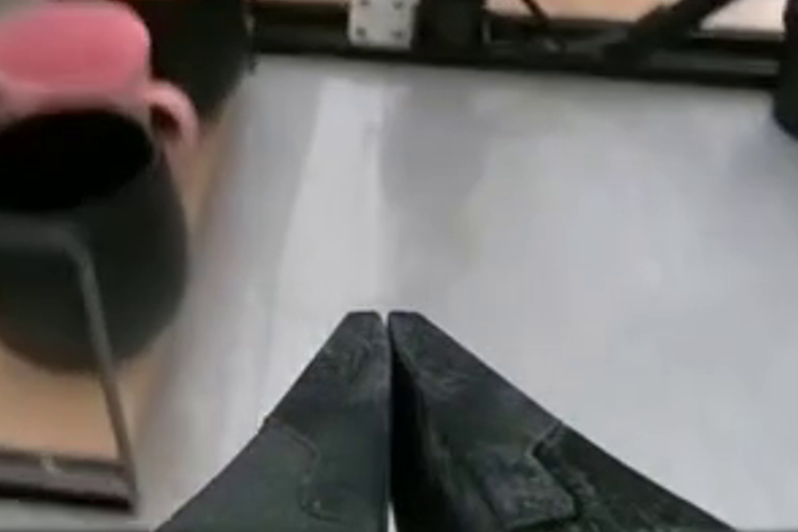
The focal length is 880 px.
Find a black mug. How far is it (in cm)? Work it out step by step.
Location: (69, 166)
Endpoints: (52, 112), (94, 367)
Size in pixels = √((94 - 52)² + (367 - 112)²) = 258 px
Real size ≈ 11.8 cm
Depth = focal length × real size / size in pixels = 880 × 11.8 / 258 = 40.2 cm
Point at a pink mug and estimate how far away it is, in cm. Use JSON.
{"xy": [63, 52], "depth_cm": 48.5}
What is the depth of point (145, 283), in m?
0.393
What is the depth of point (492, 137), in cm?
66.9
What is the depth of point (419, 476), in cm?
8.4
